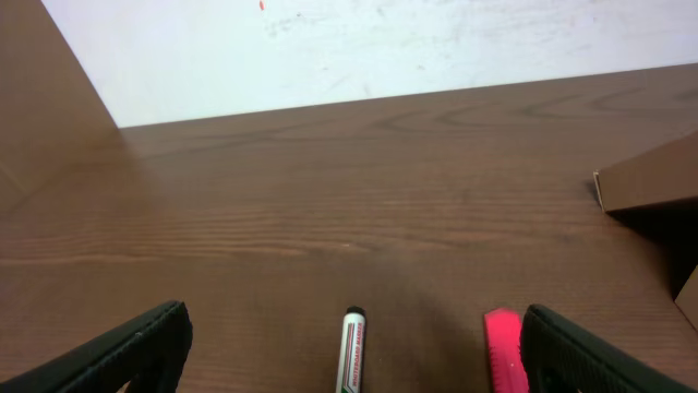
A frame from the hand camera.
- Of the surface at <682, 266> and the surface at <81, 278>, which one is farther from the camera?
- The surface at <81, 278>
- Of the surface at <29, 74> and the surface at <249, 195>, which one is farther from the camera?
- The surface at <29, 74>
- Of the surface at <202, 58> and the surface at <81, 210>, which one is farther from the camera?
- The surface at <202, 58>
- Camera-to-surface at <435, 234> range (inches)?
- About 13.0 in
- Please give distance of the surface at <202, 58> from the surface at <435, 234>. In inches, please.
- About 19.0 in
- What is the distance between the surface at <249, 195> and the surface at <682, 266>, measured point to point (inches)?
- About 16.2 in
